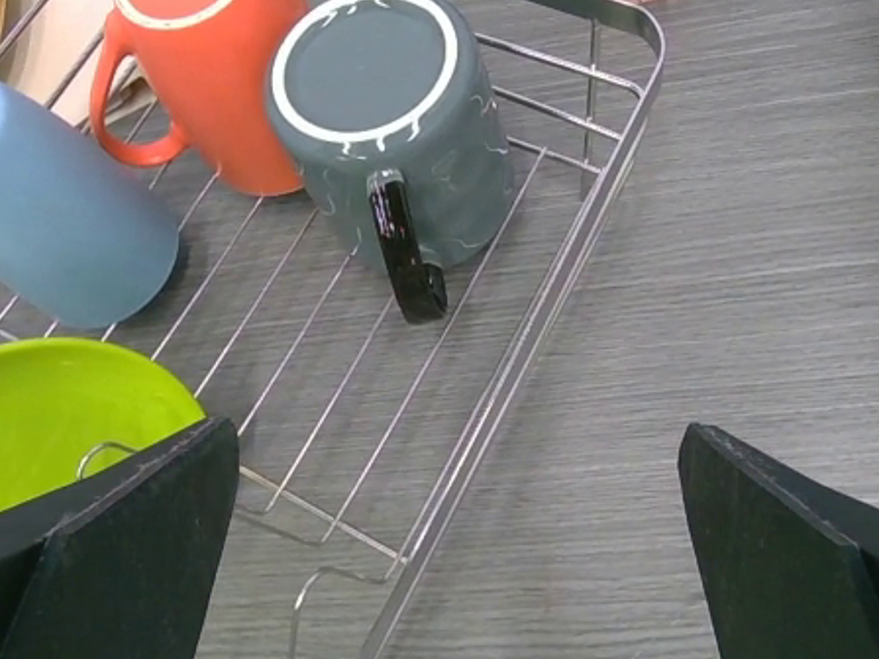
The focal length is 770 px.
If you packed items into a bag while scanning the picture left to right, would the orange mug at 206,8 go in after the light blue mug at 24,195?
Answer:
yes
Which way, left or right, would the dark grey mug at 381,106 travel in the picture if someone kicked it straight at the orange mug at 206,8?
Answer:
left
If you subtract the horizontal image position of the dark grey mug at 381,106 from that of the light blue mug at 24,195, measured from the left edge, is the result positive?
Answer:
no
